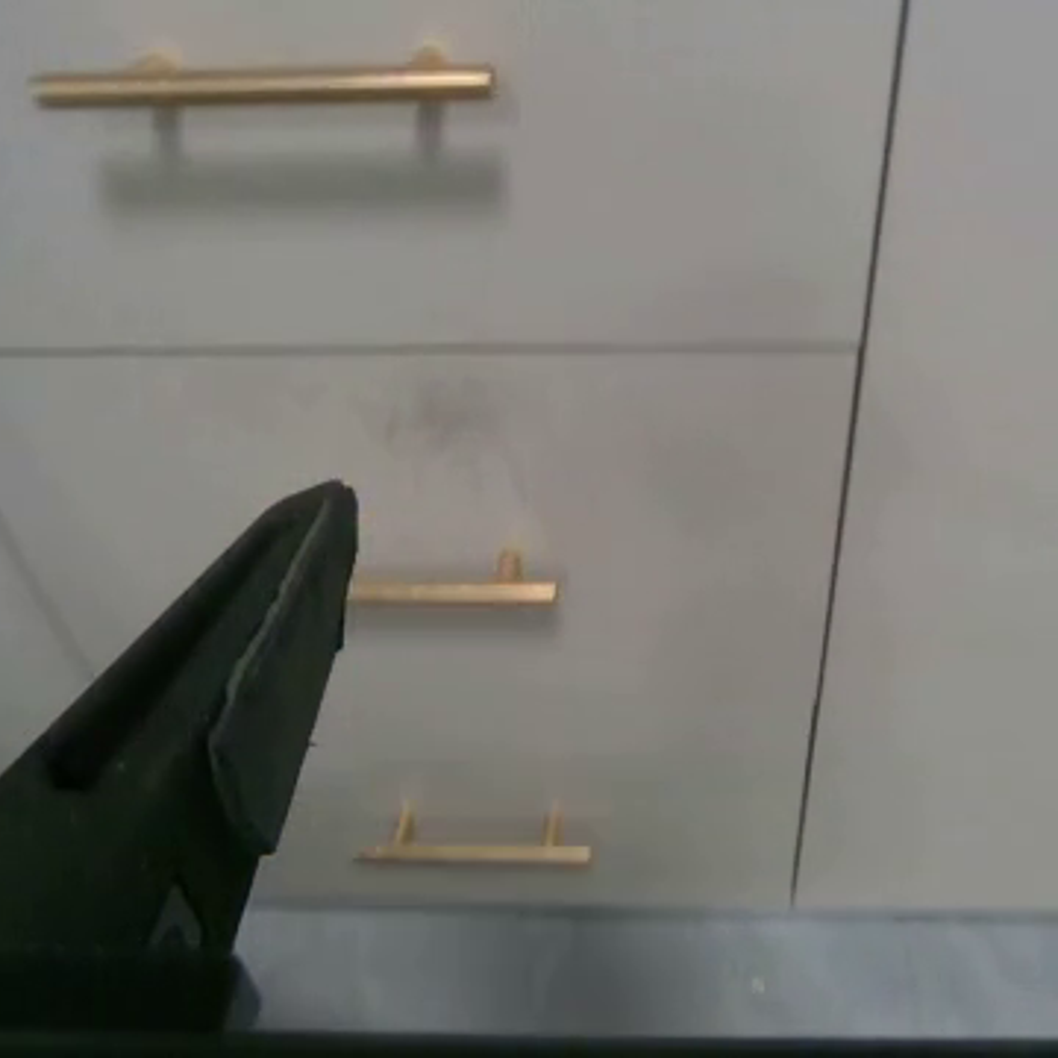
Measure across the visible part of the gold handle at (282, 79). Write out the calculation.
Actual span ≈ 15.2 cm
Edges: (30, 85), (495, 75)
Span in pixels = sqrt((495 - 30)^2 + (85 - 75)^2) = 465 px
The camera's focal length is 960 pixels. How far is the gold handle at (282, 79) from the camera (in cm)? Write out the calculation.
Distance = focal length * actual span / span in pixels = 960 * 15.2 / 465 = 31.4 cm
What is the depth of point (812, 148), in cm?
34.2
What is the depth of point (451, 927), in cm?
76.4
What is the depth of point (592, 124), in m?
0.337
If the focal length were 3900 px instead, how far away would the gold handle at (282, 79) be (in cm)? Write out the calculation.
Distance = focal length * actual span / span in pixels = 3900 * 15.2 / 465 = 127.5 cm
